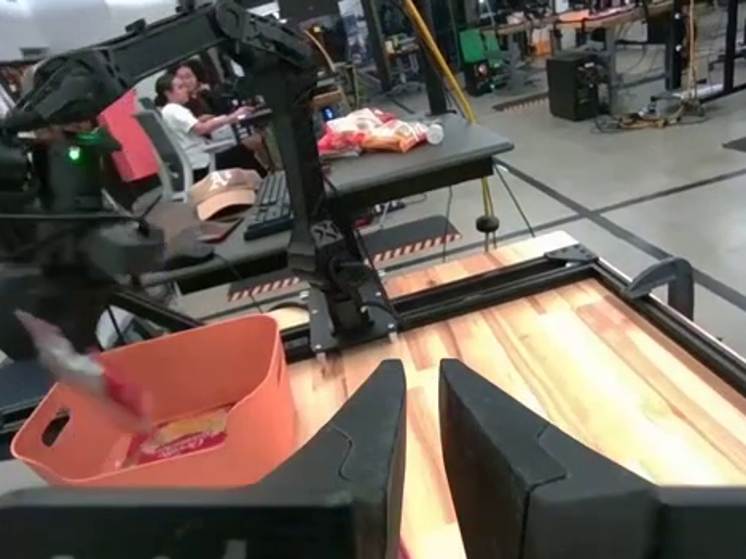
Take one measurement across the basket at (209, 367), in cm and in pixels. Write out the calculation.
True span ≈ 28.8 cm
Opposite edges: (12, 454), (289, 390)
Apparent span = √((289 − 12)² + (454 − 390)²) = 284 px
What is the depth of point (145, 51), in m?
0.50
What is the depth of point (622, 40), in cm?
518.1
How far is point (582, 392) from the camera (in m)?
0.57
